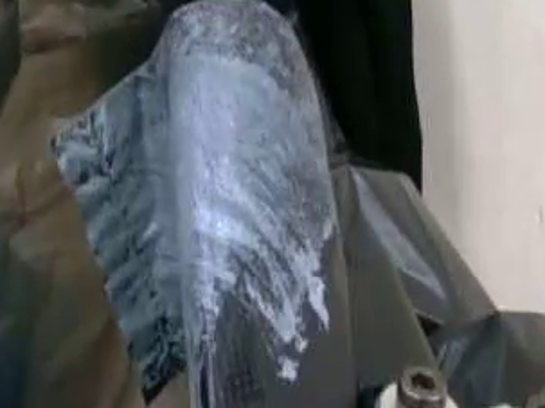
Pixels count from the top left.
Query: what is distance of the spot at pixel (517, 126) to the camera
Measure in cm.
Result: Approximately 40.4 centimetres.
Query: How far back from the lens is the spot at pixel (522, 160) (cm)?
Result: I'd estimate 41.2 centimetres.
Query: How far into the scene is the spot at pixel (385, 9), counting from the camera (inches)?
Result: Roughly 14.4 inches from the viewpoint.
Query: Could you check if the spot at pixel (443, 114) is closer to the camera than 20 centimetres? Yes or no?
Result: No
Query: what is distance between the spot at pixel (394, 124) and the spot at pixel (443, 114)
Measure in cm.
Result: approx 5.0 centimetres
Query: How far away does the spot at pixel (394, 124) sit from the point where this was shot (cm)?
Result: It's roughly 39.3 centimetres from the lens.
